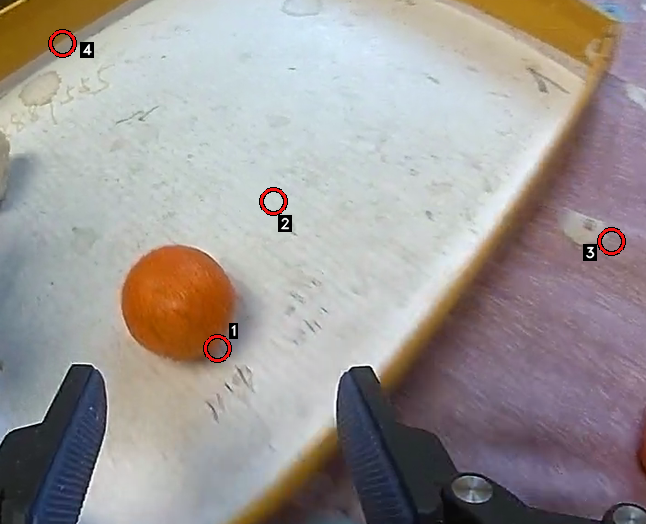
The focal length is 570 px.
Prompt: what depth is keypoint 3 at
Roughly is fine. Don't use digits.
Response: Two hundred two millimetres.

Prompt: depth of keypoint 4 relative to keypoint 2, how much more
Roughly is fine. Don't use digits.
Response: Thirty-seven millimetres.

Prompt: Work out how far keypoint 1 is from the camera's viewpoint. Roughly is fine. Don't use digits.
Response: One hundred seventy-nine millimetres.

